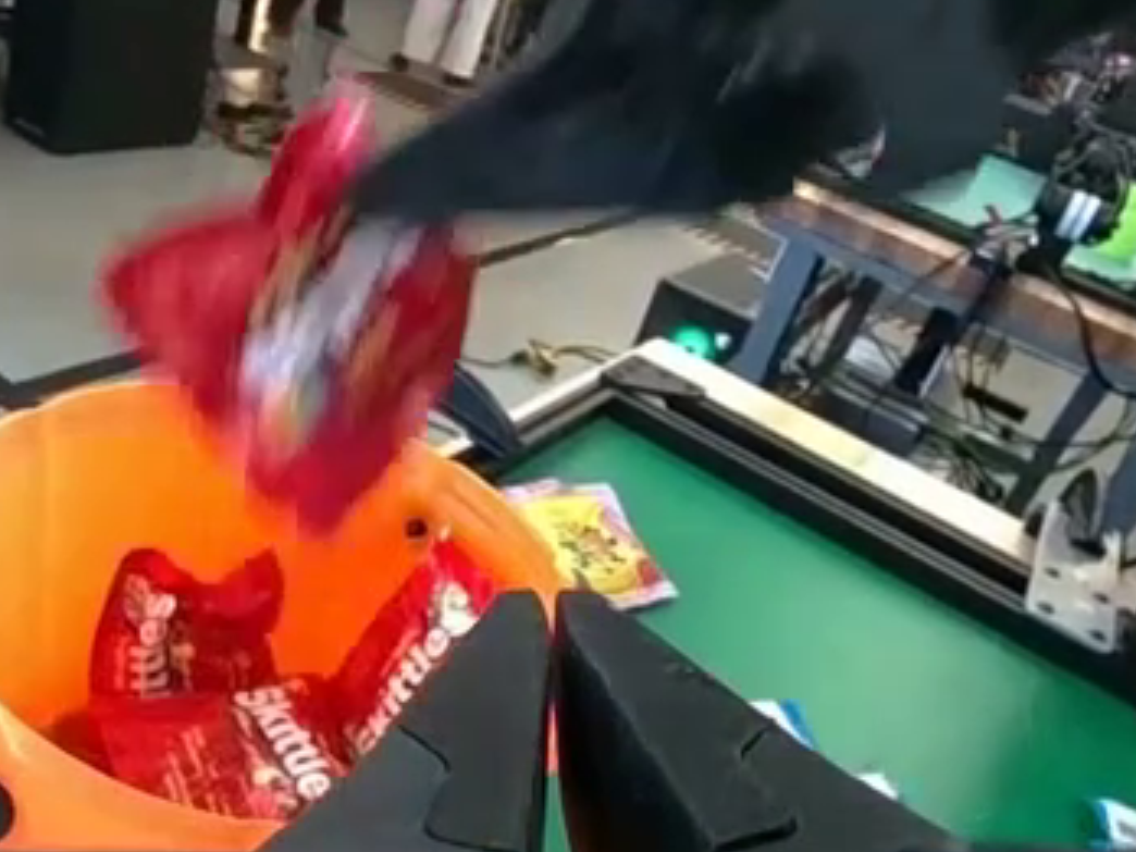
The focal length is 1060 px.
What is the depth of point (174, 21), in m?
3.344
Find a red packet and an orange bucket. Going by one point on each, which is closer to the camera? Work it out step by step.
Red packet: at (292, 308), depth ≈ 22.8 cm
Orange bucket: at (86, 481), depth ≈ 32.3 cm
Compare the depths: 22.8 < 32.3
Closer: red packet
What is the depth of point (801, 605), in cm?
58.5
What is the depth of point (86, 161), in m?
3.310
